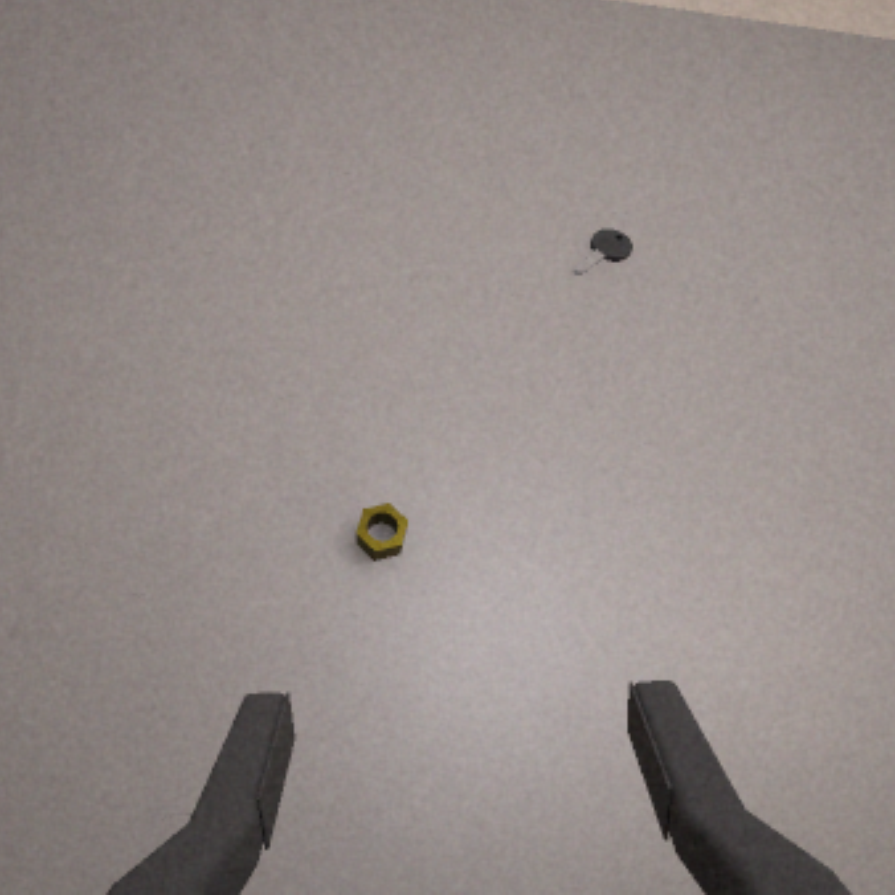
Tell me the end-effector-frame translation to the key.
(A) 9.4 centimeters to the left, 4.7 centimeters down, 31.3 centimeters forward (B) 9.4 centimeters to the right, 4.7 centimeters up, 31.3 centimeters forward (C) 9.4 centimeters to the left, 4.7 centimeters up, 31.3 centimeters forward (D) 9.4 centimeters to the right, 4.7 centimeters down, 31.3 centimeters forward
B
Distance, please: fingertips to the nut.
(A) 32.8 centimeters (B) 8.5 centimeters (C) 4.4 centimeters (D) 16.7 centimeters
D
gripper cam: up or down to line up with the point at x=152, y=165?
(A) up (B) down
A
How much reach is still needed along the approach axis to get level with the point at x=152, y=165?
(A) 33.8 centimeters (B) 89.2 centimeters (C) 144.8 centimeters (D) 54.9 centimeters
A
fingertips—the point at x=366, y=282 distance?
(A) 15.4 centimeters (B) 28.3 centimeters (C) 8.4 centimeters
B
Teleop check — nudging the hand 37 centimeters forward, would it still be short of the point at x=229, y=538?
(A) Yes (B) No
B
